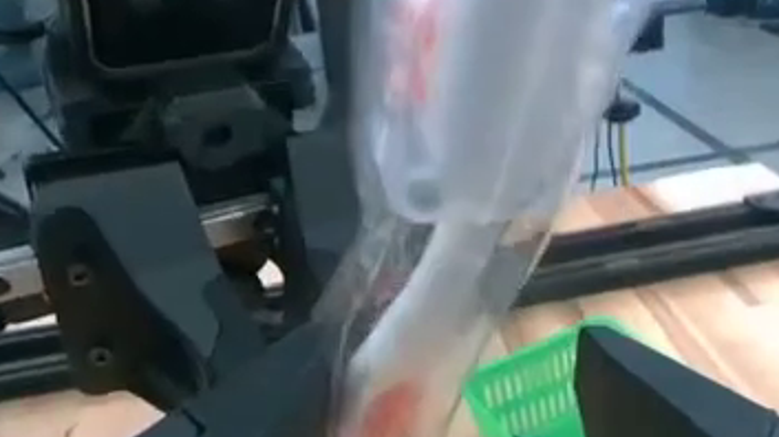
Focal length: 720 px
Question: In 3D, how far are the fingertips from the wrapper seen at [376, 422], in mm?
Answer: 18 millimeters

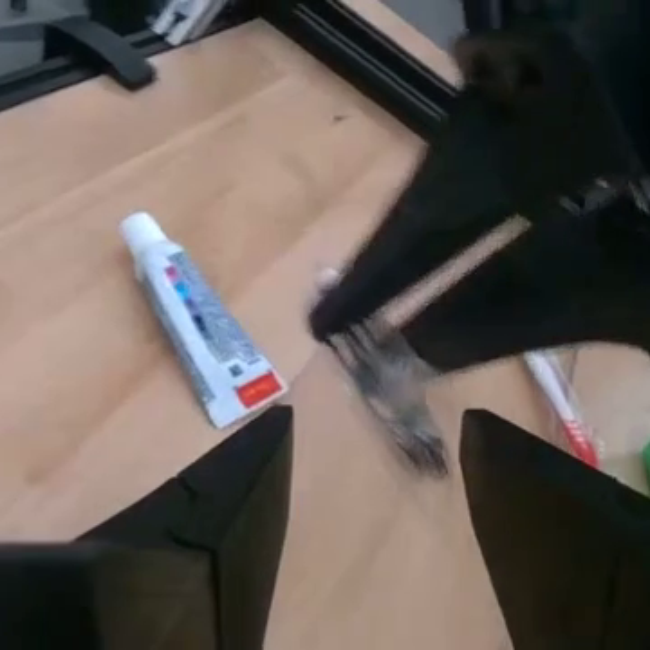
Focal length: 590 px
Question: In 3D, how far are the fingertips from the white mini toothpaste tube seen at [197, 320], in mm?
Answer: 157 millimeters

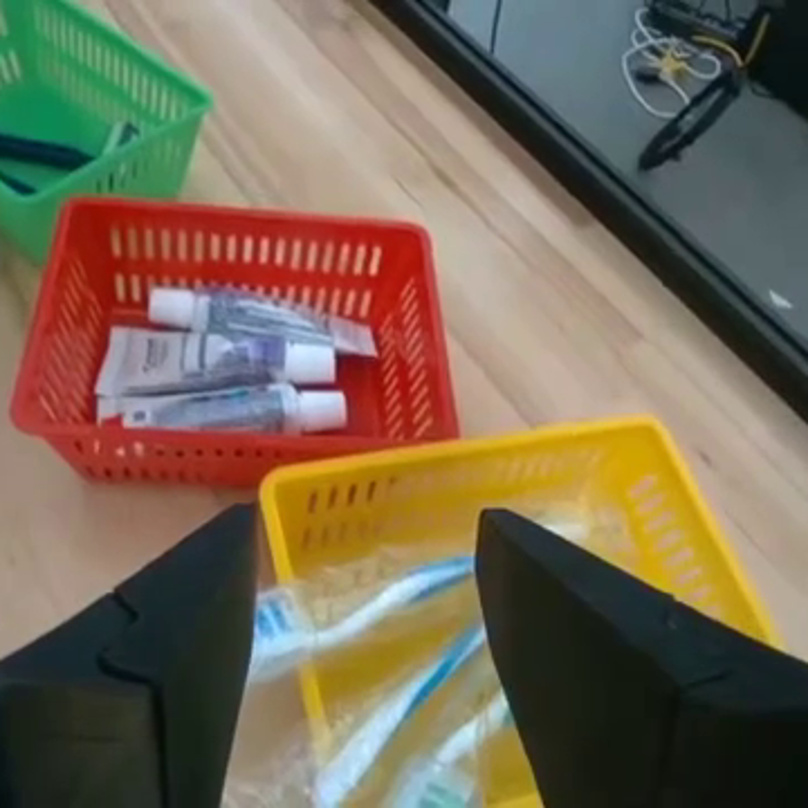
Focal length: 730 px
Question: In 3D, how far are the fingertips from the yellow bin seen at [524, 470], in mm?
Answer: 171 millimeters

